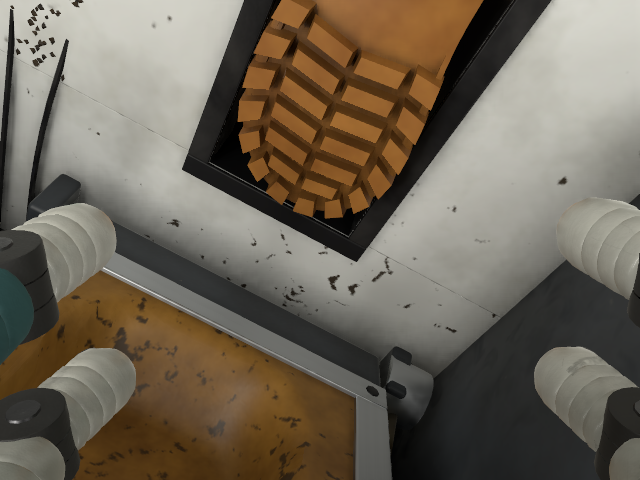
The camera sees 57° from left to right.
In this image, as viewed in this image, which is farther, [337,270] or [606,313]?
[337,270]

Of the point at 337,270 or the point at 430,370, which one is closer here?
the point at 337,270

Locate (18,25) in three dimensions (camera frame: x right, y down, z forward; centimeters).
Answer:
(-21.8, -15.5, 43.0)

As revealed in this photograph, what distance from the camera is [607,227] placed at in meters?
0.113

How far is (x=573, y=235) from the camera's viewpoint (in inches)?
4.68

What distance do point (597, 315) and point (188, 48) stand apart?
1.052 ft

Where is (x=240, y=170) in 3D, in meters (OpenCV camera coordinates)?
(-0.063, -0.055, 0.473)

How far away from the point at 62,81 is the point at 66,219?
38.1cm

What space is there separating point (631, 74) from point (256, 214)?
0.929ft

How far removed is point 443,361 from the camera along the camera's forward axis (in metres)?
0.543

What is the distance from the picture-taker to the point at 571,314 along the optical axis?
0.397 m

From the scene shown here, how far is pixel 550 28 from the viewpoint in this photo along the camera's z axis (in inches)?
13.58

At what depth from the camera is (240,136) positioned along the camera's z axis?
1.297ft

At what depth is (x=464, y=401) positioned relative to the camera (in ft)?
1.566

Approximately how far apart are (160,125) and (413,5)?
0.715 feet

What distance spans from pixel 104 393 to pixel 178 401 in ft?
1.022

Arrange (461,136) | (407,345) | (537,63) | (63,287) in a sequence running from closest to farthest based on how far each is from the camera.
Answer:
(63,287) < (537,63) < (461,136) < (407,345)

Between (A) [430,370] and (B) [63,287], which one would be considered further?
(A) [430,370]

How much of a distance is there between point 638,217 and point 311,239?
0.385 metres

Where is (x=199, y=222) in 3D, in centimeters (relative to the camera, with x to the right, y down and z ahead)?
(-10.3, -1.5, 50.8)

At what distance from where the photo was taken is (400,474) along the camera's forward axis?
1.709ft

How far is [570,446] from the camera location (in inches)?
13.12

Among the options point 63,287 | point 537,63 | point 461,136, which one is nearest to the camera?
point 63,287
